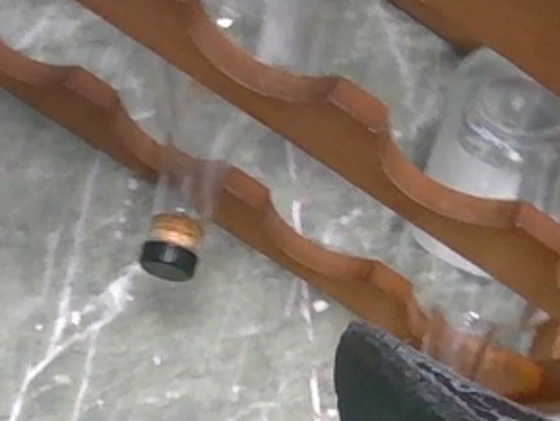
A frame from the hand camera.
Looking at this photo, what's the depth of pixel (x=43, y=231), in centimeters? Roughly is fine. about 43 cm
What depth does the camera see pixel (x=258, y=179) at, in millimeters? about 499 mm
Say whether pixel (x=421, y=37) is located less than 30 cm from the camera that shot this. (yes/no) no
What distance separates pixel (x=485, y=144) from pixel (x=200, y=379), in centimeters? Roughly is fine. about 23 cm
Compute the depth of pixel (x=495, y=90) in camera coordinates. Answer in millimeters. about 532 mm
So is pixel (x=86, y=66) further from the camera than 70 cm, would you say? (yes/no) no
